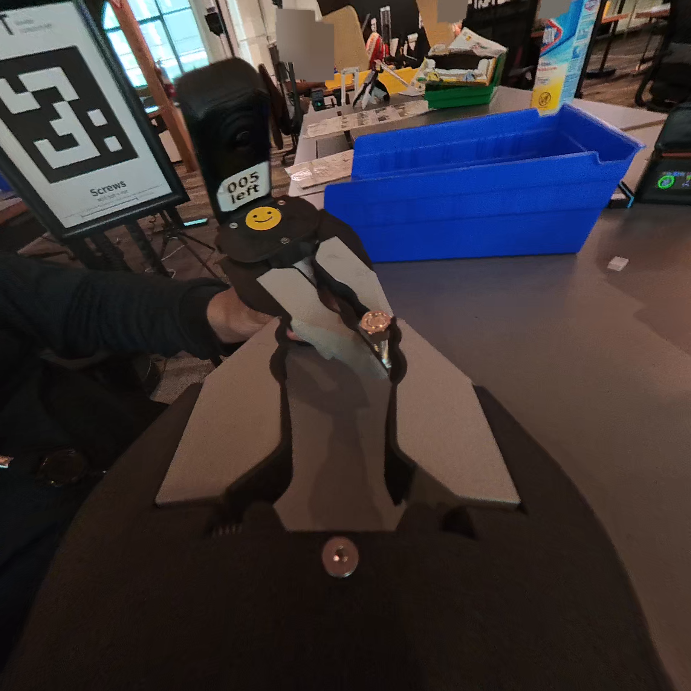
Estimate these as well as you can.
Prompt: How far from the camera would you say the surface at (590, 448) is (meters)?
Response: 0.194 m.

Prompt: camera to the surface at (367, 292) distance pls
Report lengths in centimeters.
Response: 18.9 cm.

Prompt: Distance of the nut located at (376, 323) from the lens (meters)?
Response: 0.156 m.

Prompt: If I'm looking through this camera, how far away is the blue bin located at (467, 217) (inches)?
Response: 12.8 in.

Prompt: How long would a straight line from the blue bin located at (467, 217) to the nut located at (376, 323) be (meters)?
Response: 0.239 m.

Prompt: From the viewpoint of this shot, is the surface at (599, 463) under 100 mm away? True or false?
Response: False.

